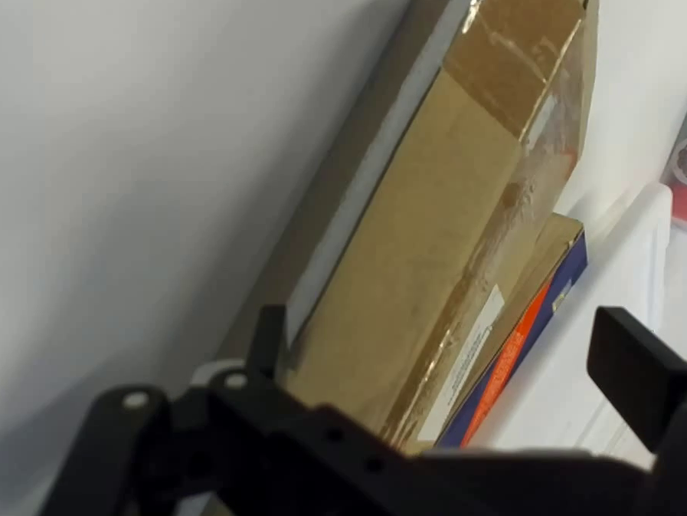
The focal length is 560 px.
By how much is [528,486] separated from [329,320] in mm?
96

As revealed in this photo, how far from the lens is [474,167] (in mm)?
188

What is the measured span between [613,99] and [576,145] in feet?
0.650

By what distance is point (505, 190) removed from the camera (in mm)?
200

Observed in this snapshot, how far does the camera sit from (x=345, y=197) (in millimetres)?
184

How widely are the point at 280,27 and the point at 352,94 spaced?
46 mm

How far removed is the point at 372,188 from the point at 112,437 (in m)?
0.110

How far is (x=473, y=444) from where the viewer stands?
0.352 meters

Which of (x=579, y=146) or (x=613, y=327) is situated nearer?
(x=613, y=327)

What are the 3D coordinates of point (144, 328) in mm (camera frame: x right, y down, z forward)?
(-73, 26, 203)

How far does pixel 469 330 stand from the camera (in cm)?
24.7

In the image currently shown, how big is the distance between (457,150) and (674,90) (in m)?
0.457

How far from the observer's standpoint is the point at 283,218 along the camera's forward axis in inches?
9.17

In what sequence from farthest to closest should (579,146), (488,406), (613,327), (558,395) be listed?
(558,395) > (488,406) > (579,146) > (613,327)

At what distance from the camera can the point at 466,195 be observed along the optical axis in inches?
7.43

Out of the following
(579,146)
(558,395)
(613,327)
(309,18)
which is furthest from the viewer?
(558,395)

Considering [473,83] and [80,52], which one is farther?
[473,83]

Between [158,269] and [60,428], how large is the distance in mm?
64

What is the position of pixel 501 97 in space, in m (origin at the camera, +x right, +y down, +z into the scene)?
(0.052, -0.053, 0.187)

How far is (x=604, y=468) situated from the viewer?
0.309 ft

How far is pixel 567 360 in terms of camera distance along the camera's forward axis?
38.5cm

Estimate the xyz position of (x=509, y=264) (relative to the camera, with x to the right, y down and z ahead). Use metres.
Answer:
(0.076, 0.003, 0.258)

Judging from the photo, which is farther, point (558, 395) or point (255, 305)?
point (558, 395)
